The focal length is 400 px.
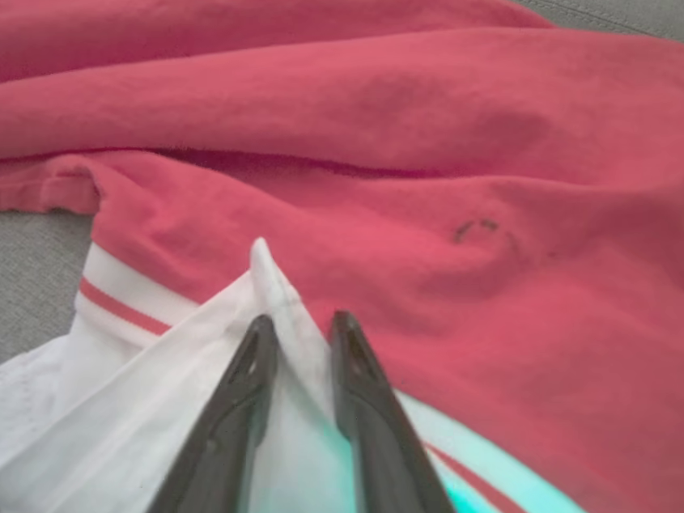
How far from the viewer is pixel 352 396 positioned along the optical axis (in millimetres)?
73

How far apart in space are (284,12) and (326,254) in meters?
0.10

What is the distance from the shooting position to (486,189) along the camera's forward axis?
0.407ft

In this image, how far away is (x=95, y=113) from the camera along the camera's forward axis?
0.380 ft

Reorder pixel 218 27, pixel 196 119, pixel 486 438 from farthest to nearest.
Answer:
pixel 218 27 → pixel 196 119 → pixel 486 438

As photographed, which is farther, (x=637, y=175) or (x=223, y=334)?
(x=637, y=175)

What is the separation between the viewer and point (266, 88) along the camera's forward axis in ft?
0.40

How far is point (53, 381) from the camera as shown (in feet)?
0.30

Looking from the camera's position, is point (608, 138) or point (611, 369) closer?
point (611, 369)

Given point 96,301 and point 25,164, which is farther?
point 25,164

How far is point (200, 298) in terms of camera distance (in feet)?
0.33

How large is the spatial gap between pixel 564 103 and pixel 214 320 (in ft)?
0.42

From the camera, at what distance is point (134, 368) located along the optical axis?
86mm

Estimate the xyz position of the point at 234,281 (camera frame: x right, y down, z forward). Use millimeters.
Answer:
(-28, 6, 103)

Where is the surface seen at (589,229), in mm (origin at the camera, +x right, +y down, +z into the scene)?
(72, -8, 125)

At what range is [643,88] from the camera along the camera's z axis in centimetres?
15.8

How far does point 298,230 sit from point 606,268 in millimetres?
91

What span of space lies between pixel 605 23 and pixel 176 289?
17.06 inches

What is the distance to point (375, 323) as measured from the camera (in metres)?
0.11

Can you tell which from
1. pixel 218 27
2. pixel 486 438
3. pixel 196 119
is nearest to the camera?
pixel 486 438

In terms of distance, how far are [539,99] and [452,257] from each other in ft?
0.20

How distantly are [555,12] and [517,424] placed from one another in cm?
40.8

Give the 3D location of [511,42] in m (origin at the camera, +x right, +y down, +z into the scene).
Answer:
(0.059, -0.074, 0.151)
